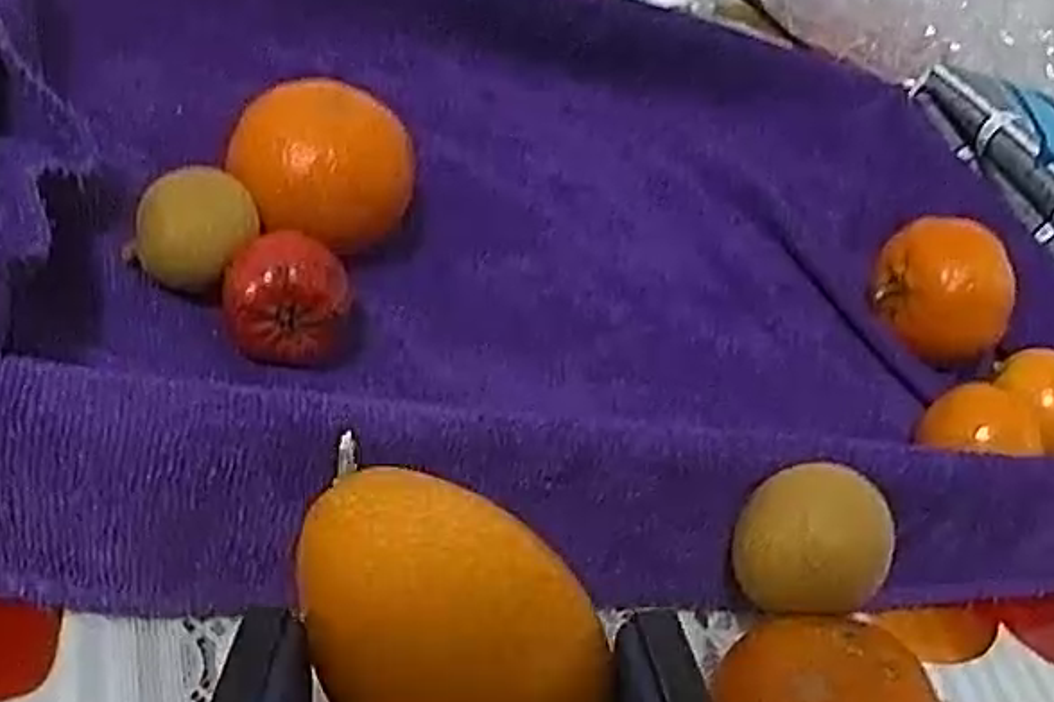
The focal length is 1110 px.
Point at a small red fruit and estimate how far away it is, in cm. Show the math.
Position in the image: (285, 296)
Endpoints: (219, 298), (354, 298)
Span in the image = 354 - 219 = 135 px
True span ~ 2.5 cm
Distance from the camera = focal length * true span / span in the image = 1110 * 2.5 / 135 = 20.6 cm
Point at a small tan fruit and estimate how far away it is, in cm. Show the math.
Position in the image: (196, 224)
Endpoints: (154, 278), (228, 173)
Span in the image = sqrt((228 - 154)**2 + (278 - 173)**2) = 128 px
True span ~ 2.5 cm
Distance from the camera = focal length * true span / span in the image = 1110 * 2.5 / 128 = 21.7 cm
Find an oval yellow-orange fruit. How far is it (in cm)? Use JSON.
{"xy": [452, 677], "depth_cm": 11.1}
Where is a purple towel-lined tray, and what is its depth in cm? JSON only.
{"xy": [622, 194], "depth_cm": 31.2}
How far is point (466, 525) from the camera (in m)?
0.118
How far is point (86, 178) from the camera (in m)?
0.204
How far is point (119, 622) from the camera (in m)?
0.159
